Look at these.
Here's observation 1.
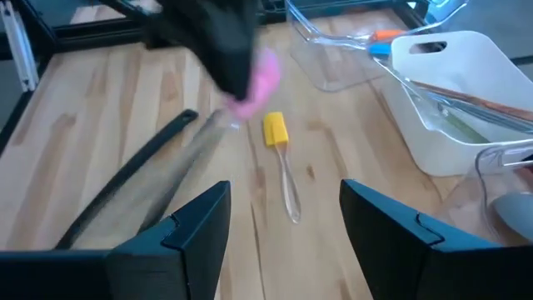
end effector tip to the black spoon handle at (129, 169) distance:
30.6cm
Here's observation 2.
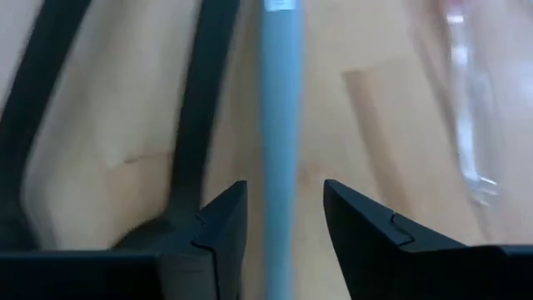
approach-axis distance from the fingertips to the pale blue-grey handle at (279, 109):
3.4cm
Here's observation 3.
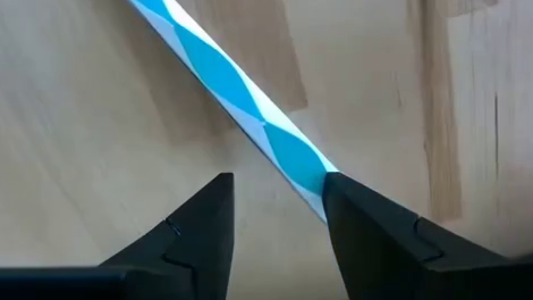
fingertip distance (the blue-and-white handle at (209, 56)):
4.5cm
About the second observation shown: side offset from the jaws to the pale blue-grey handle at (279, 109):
0.3cm left
